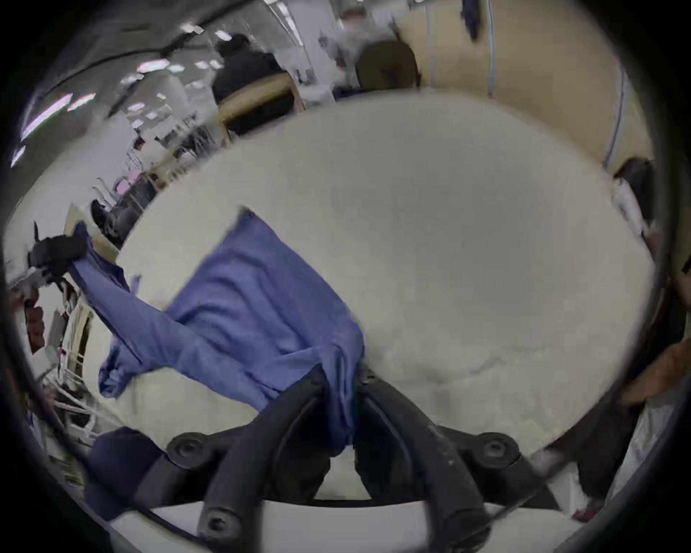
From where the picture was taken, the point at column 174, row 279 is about 29 cm away.
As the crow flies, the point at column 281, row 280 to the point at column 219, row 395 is 15 cm.
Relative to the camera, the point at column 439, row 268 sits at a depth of 19 cm.
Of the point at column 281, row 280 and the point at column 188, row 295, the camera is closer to the point at column 281, row 280.
